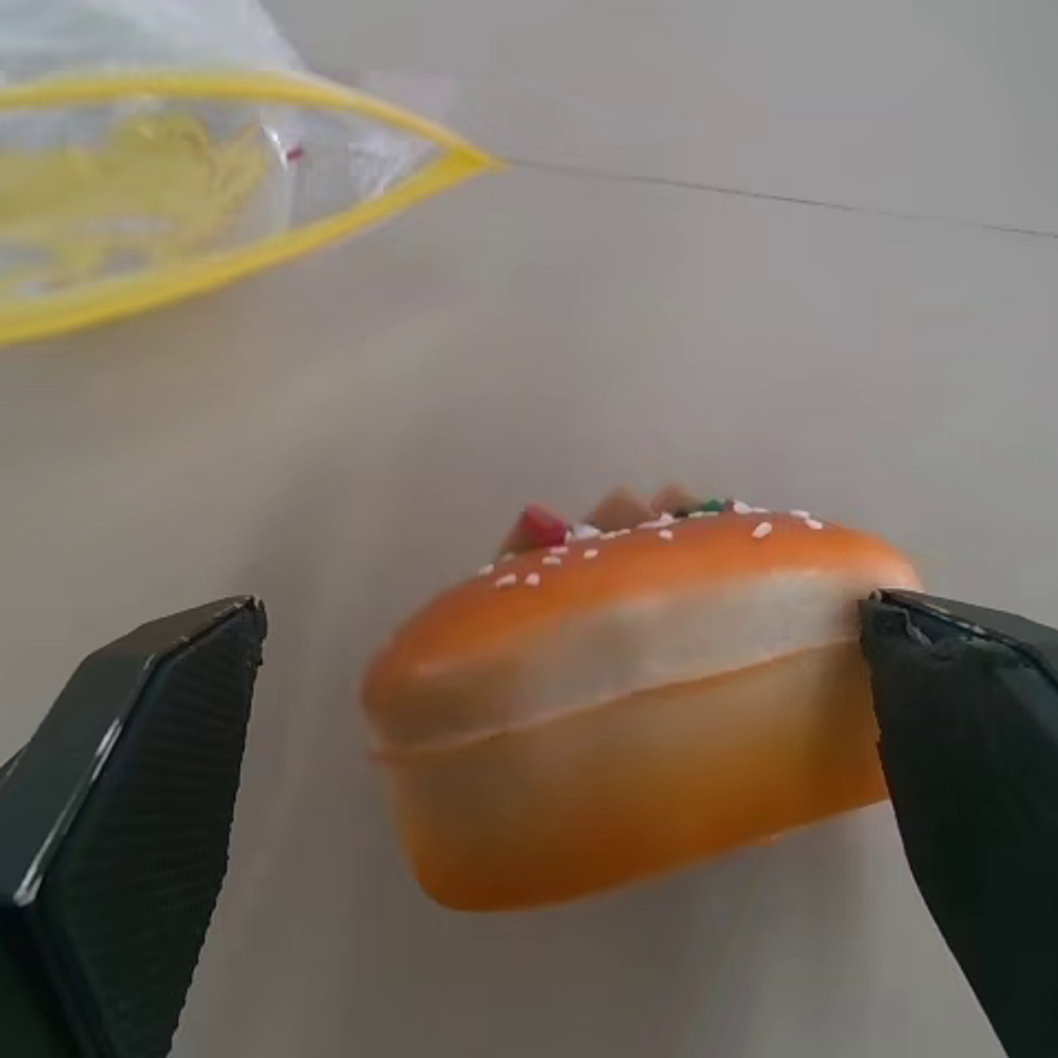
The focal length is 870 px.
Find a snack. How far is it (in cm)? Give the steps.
Pixel: (629, 704)
Endpoints: (389, 769), (855, 628)
Size in the image = √((855 − 389)² + (769 − 628)²) = 487 px
True size ≈ 5.3 cm
Distance from the camera = focal length × true size / size in the image = 870 × 5.3 / 487 = 9.5 cm
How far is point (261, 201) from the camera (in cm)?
17.2
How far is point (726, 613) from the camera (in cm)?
9.0
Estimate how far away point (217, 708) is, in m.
0.083
